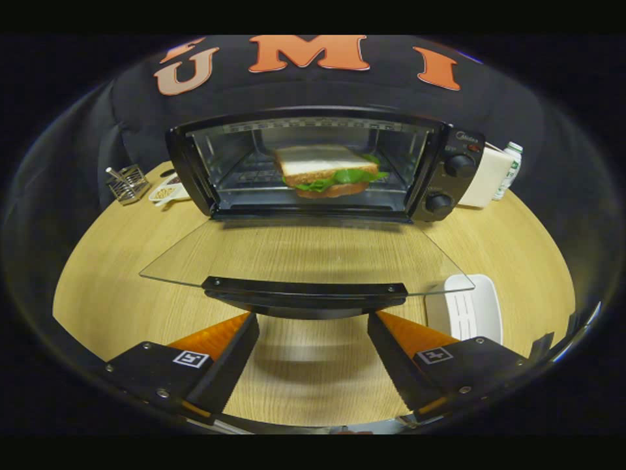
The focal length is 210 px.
Find the difference in distance from the camera, point (x=434, y=203) versus point (x=452, y=295). Roughly is fine. -> about 7 cm
Guess how far point (x=191, y=301) is from the lens. Roughly is fine. -> about 23 cm
How far is point (x=233, y=237) from me, looking through this camera? Roughly is fine. -> about 31 cm
